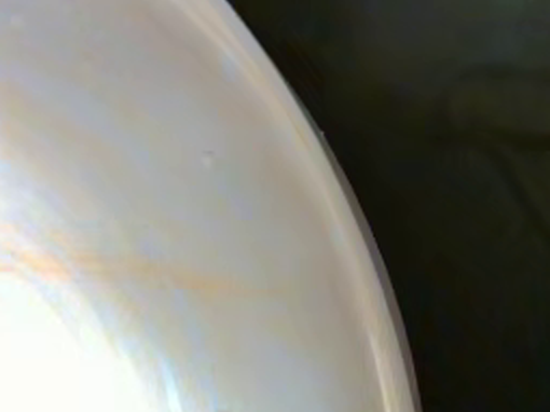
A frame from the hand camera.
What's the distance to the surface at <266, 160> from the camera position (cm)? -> 10.3 cm
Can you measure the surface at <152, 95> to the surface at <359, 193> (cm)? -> 3.5 cm
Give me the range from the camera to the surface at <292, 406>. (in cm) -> 10.5 cm
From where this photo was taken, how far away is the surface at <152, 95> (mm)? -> 111 mm
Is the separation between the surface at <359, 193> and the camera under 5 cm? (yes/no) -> No
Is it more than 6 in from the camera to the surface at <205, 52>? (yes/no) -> No
